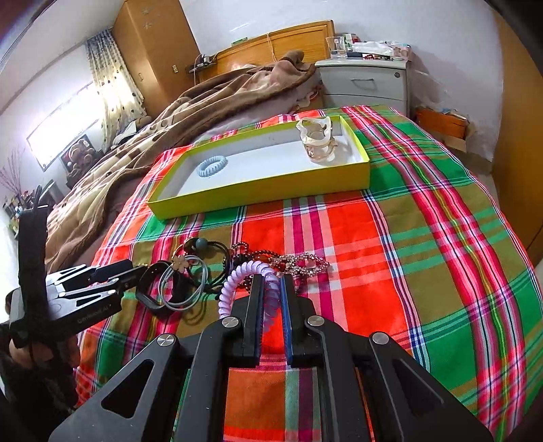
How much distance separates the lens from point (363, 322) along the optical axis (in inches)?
4.76

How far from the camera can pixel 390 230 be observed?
0.161m

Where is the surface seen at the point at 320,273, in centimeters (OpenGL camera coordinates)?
(3.9, -3.5, -15.6)

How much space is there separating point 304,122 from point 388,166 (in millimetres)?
134

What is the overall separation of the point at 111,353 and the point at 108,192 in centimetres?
46.8

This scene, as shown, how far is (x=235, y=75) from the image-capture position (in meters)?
1.145

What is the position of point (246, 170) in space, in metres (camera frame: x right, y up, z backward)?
(-0.033, 0.081, -0.286)

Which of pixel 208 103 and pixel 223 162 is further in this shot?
pixel 208 103

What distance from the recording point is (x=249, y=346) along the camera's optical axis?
0.211ft

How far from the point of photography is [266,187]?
0.691ft

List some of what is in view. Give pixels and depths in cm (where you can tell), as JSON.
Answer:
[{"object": "blue spiral hair tie", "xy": [210, 165]}, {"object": "white nightstand", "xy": [366, 82], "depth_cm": 63.3}, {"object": "plaid blanket", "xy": [424, 255], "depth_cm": 13.6}, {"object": "purple spiral hair tie", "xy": [237, 282]}, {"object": "yellow-green tray", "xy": [257, 196], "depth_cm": 22.1}]

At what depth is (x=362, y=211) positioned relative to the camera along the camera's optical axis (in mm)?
183

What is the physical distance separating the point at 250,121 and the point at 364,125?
43.6 centimetres

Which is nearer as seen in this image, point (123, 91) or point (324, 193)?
point (324, 193)

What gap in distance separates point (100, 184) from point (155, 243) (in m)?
0.756

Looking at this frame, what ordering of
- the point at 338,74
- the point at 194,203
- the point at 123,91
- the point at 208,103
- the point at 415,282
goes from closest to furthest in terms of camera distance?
the point at 415,282, the point at 194,203, the point at 338,74, the point at 208,103, the point at 123,91

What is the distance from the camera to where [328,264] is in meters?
0.155

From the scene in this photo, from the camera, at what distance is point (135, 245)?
0.240 m
